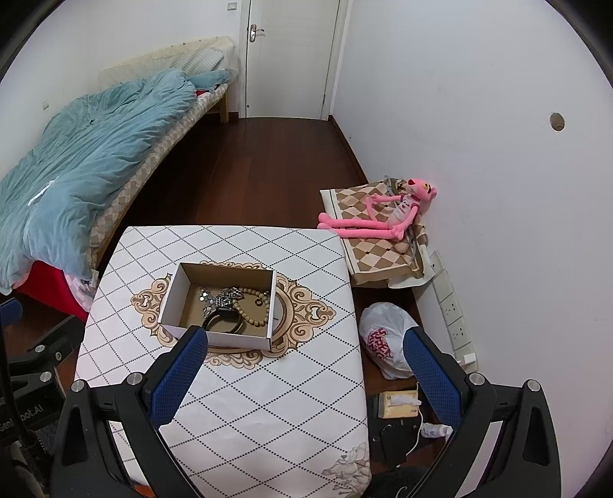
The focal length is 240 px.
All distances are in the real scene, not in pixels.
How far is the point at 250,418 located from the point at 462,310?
658 mm

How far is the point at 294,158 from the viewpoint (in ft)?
5.33

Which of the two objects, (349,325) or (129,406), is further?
(349,325)

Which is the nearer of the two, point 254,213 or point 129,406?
point 129,406

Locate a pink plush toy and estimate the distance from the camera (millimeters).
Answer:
(405, 209), 806 millimeters

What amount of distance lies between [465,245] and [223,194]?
124.4cm

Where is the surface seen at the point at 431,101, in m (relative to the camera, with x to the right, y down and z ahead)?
(0.486, -0.612, 0.661)

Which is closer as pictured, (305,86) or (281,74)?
(281,74)

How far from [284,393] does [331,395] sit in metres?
0.08

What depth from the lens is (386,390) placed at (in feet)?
2.37

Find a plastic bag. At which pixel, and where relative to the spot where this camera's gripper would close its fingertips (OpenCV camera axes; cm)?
(385,337), offset (24.7, 20.1, 54.5)

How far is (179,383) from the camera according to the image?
0.07 metres

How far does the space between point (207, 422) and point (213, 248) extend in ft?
1.16

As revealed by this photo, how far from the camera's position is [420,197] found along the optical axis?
0.76 m

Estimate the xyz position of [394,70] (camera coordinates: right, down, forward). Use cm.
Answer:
(46.1, -97.5, 85.4)

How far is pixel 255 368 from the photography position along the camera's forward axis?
35.6cm

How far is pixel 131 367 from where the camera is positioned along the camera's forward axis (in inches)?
12.23

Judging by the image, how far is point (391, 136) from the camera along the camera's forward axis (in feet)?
3.36

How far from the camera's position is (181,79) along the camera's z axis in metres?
1.08
